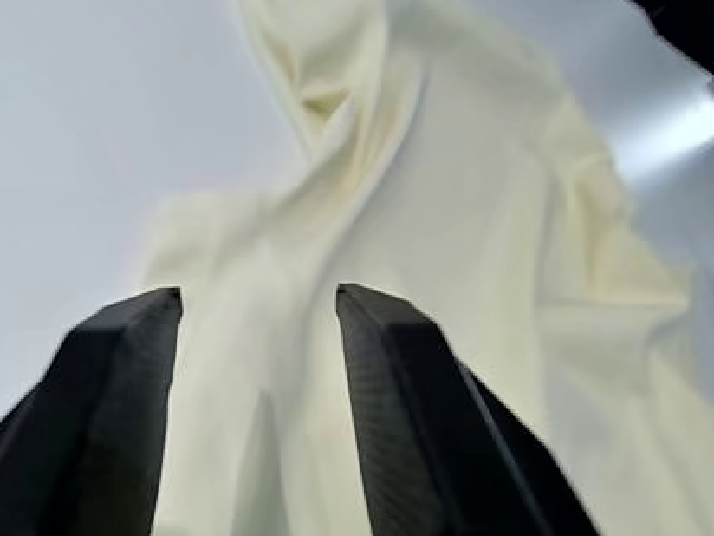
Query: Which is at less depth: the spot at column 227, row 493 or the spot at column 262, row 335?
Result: spot at column 227, row 493
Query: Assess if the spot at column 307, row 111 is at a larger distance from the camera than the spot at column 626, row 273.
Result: no
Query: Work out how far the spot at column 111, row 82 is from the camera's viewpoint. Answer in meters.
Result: 0.174
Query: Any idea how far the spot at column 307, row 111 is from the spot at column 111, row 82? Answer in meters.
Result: 0.083
